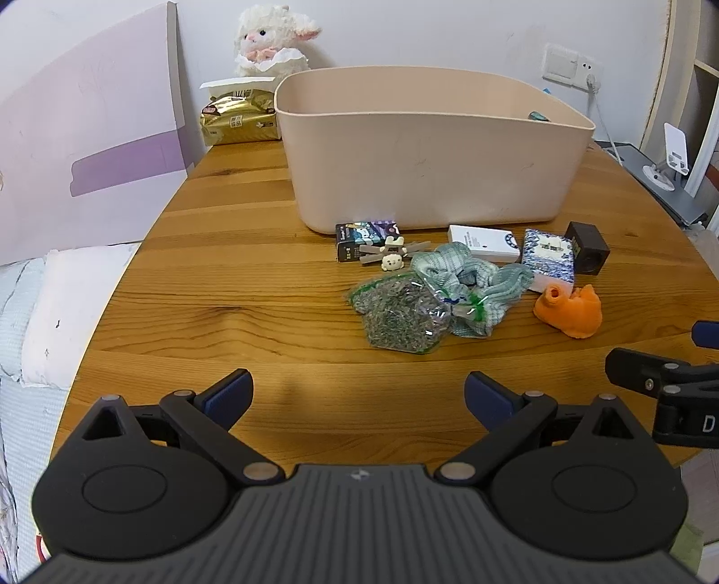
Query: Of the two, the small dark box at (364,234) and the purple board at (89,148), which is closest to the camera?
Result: The small dark box
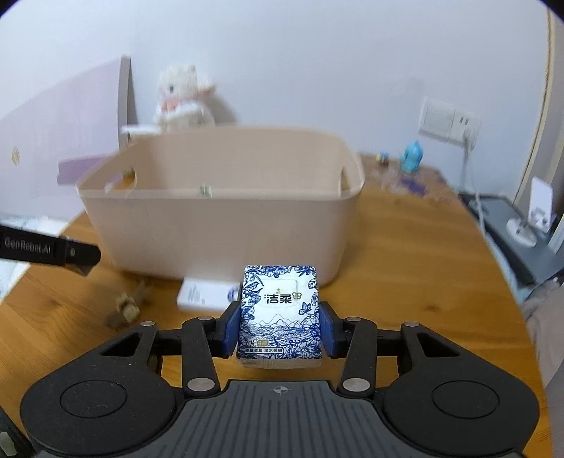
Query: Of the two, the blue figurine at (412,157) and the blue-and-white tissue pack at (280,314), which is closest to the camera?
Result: The blue-and-white tissue pack
